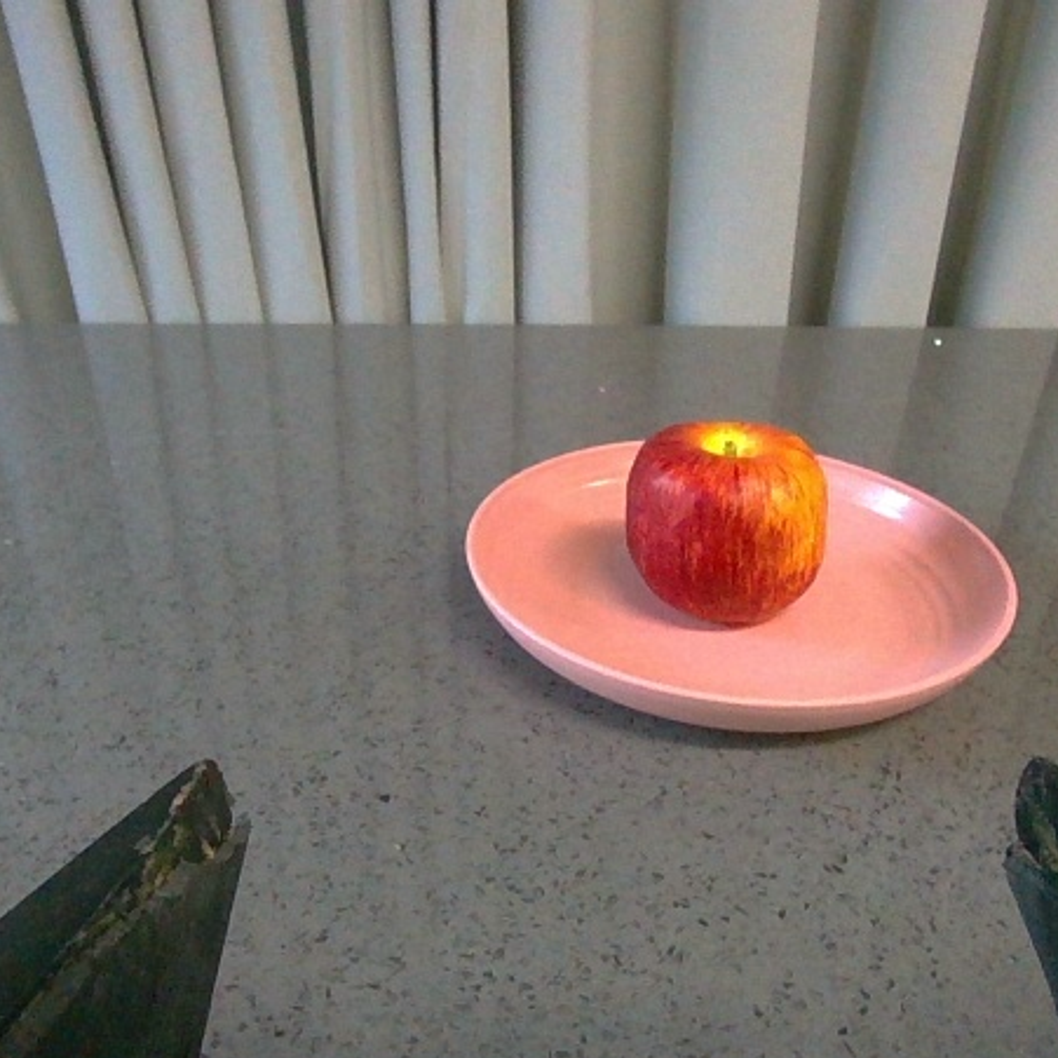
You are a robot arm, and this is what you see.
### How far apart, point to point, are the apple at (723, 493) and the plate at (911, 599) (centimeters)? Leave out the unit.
9.7

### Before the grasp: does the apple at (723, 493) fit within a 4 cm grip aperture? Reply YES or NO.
NO

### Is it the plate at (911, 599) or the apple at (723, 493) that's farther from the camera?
plate

